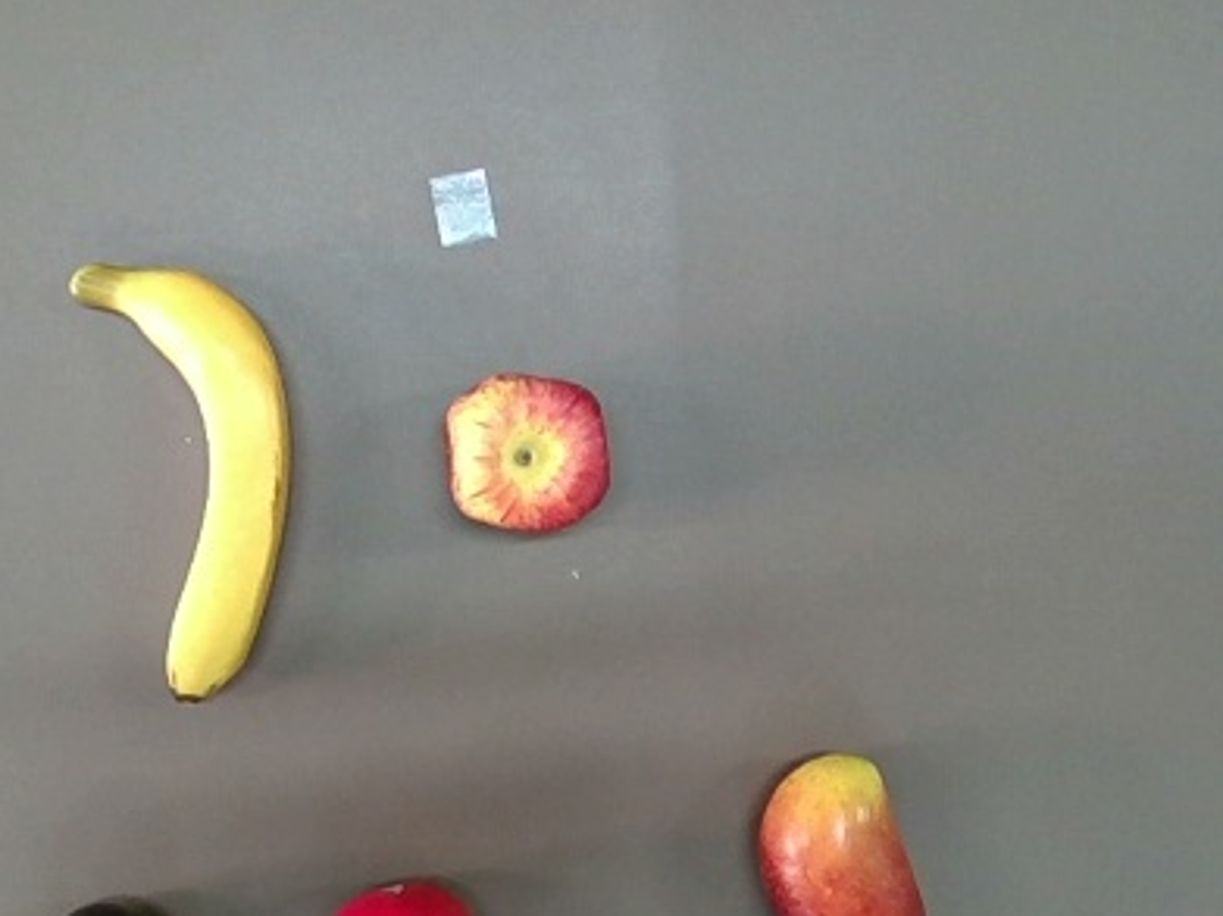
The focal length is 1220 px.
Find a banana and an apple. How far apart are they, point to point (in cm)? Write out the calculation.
Banana: at (195, 323), depth ≈ 49.7 cm
Apple: at (530, 442), depth ≈ 47.8 cm
Difference in the image plane ≈ 14.5 cm
Depth difference = 49.7 − 47.8 = 1.9 cm
Distance = √(difference in the image plane² + depth difference²) = √(14.5² + 1.9²) = 14.6 cm
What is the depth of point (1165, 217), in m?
0.531
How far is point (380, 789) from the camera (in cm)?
55.6
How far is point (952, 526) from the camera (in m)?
0.546
